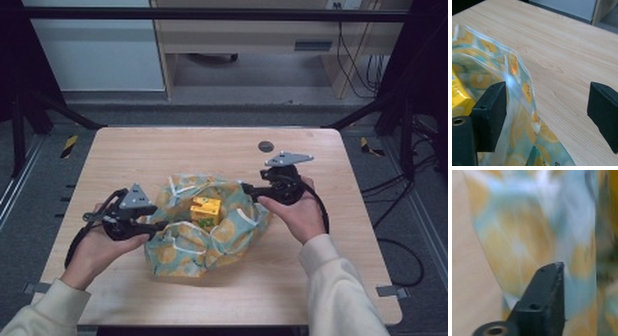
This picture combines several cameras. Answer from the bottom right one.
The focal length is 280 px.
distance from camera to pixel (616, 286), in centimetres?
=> About 20.7 centimetres
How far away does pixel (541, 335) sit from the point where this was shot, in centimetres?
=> About 7.3 centimetres
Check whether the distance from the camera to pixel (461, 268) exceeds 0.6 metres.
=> No
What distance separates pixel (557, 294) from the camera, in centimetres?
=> About 8.7 centimetres
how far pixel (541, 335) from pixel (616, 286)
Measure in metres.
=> About 0.147 metres
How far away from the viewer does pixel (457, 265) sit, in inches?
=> About 10.8 inches
